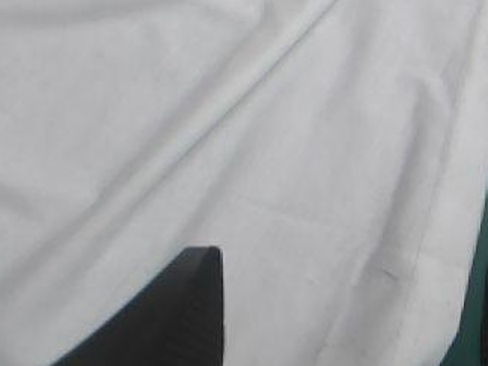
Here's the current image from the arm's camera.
**Question:** The T-shirt at (x=176, y=14), relative to the gripper: left side or right side?
**Answer:** left

**Question:** What's the depth of the T-shirt at (x=176, y=14) in this frame, in centimetres? No need to be exact. Digits only.
**Answer:** 34

